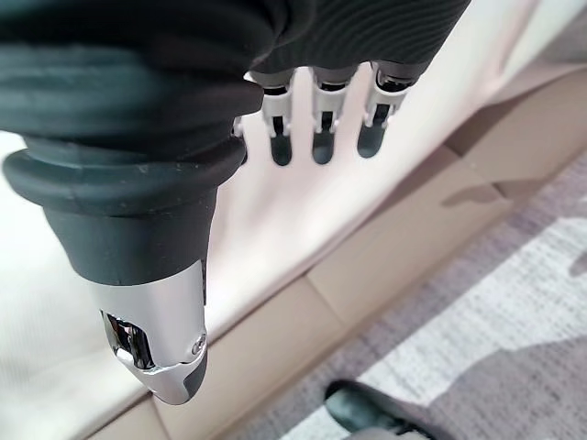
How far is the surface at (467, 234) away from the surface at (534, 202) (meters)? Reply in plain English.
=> roughly 0.351 meters
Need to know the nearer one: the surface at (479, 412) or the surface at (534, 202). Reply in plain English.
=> The nearer one is the surface at (479, 412).
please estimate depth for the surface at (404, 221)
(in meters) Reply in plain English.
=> 0.335 meters, roughly.
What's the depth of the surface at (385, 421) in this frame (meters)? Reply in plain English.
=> Looks like 0.439 meters.
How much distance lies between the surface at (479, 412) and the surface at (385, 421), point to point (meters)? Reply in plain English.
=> That's roughly 0.143 meters.
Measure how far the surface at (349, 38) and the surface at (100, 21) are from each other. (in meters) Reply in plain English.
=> About 0.081 meters, straight-line.
